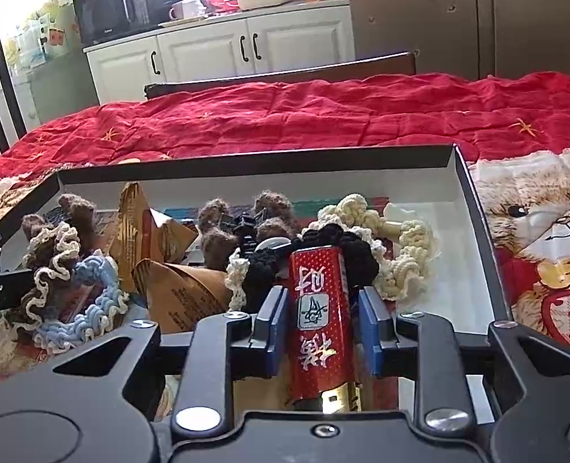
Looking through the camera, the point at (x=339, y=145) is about 14.3 inches away.
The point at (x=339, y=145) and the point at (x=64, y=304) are 10.1 inches apart.
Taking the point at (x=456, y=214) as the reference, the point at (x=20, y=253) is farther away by 2.3 inches.
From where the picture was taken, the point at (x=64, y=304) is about 8.1 inches away.
